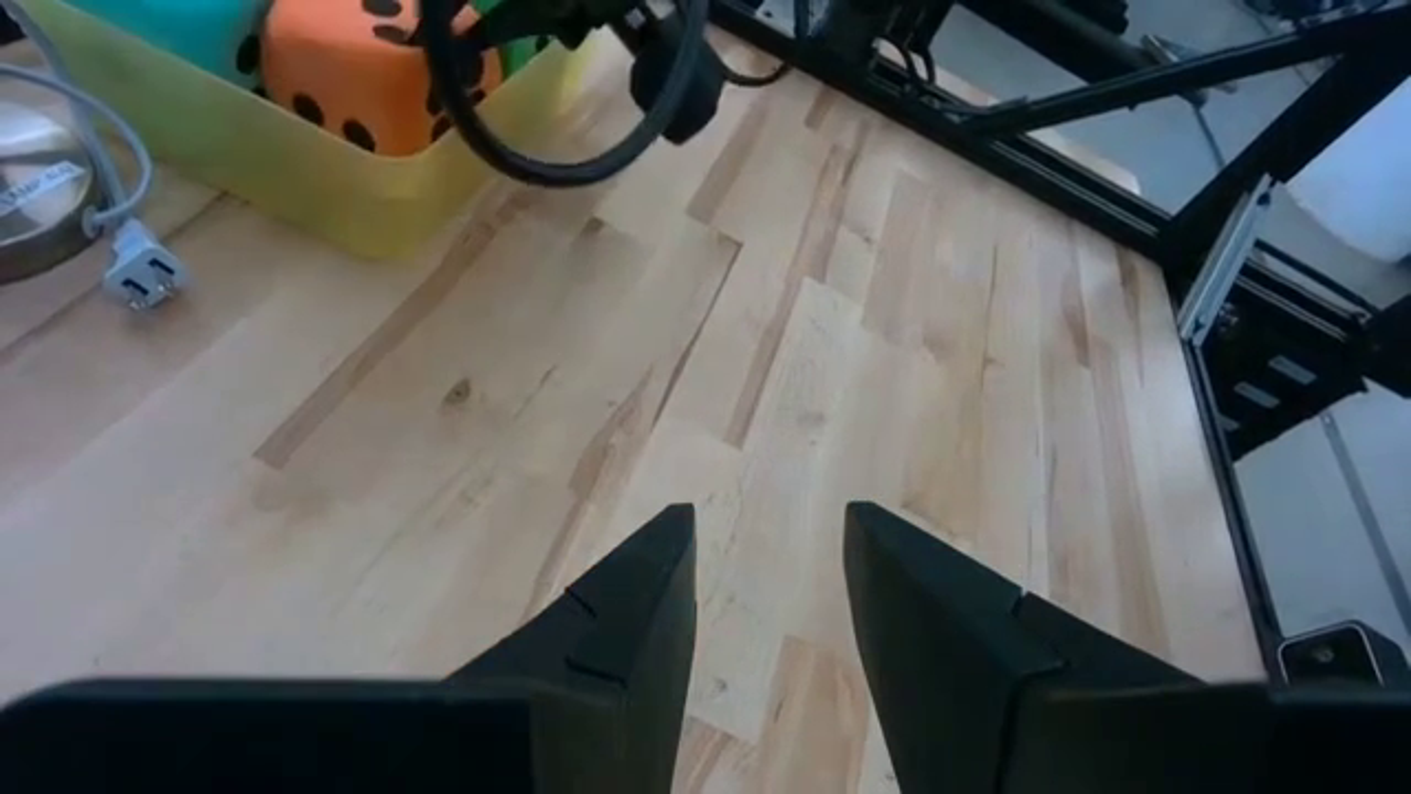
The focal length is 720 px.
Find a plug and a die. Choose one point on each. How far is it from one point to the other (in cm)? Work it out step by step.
Plug: at (144, 276), depth ≈ 27.5 cm
Die: at (340, 54), depth ≈ 29.2 cm
Difference across the image ≈ 11.7 cm
Depth difference = 29.2 - 27.5 = 1.7 cm
Distance = sqrt(difference across the image^2 + depth difference^2) = sqrt(11.7^2 + 1.7^2) = 11.8 cm
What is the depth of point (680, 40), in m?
0.287
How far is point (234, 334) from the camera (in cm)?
28.8
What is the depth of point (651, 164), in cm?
46.5
